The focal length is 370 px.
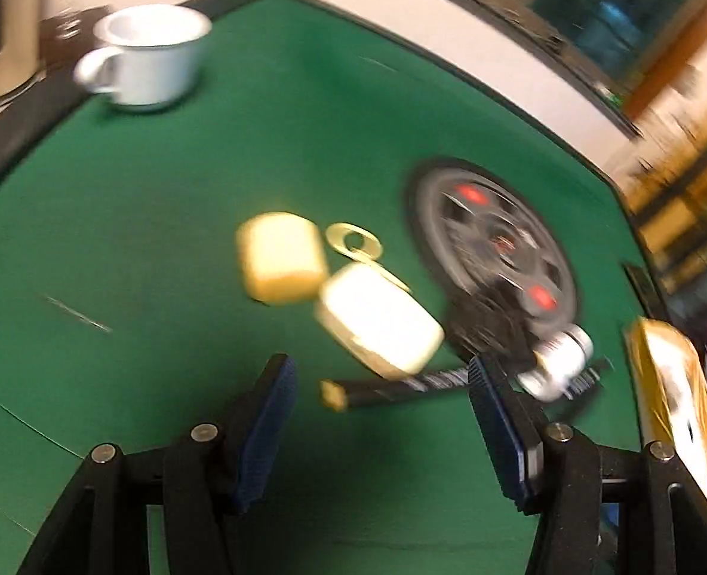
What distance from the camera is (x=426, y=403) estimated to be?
199 millimetres

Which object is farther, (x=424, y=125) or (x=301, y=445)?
(x=424, y=125)

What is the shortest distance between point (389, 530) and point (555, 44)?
1470mm

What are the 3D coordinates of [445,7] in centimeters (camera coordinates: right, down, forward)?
(28.7, -92.3, 93.1)

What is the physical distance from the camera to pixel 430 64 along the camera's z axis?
0.520 meters

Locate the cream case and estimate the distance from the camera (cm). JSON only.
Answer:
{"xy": [378, 320], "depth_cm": 19.0}

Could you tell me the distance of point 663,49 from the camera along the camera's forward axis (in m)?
0.861

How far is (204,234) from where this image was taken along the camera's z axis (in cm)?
19.6

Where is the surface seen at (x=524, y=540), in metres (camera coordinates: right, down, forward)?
(0.101, 0.159, 0.170)

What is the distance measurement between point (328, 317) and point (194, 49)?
215 millimetres

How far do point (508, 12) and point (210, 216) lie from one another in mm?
1376

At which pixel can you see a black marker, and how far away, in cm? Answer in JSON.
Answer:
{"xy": [399, 385], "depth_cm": 18.4}

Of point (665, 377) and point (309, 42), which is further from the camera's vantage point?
point (309, 42)

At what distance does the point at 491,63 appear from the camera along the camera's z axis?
1.064m

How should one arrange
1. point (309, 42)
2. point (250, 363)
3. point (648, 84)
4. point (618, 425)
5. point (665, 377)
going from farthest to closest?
1. point (648, 84)
2. point (309, 42)
3. point (665, 377)
4. point (618, 425)
5. point (250, 363)

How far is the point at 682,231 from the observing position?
1.105 m

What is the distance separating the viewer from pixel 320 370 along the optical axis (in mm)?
185

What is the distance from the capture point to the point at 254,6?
0.395 metres

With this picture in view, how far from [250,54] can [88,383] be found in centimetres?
34.0
